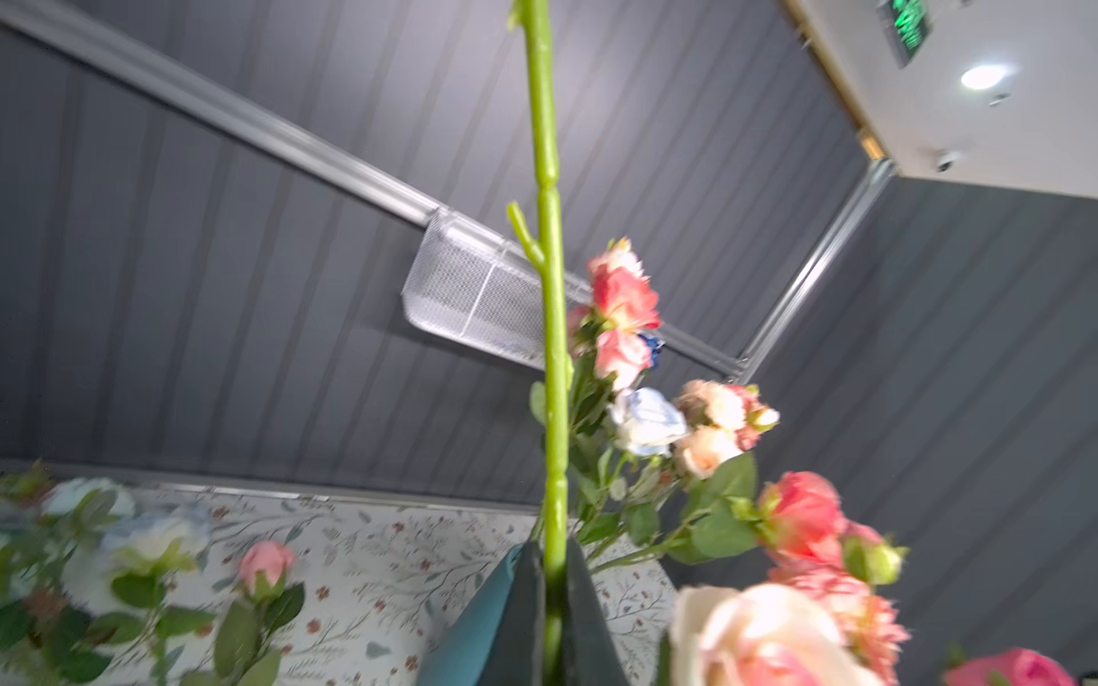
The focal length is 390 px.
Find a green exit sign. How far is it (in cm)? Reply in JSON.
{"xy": [905, 22], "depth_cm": 153.3}
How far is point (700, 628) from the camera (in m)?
0.14
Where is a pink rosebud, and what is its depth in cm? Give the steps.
Position in the image: (269, 558)
Opposite edges: (248, 551), (279, 579)
Size in pixels = √((279 - 248)² + (579 - 551)²) = 42 px
Real size ≈ 5.1 cm
Distance from the camera = focal length · real size / size in pixels = 390 · 5.1 / 42 = 47.4 cm
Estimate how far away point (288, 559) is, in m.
0.48
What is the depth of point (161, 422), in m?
0.52
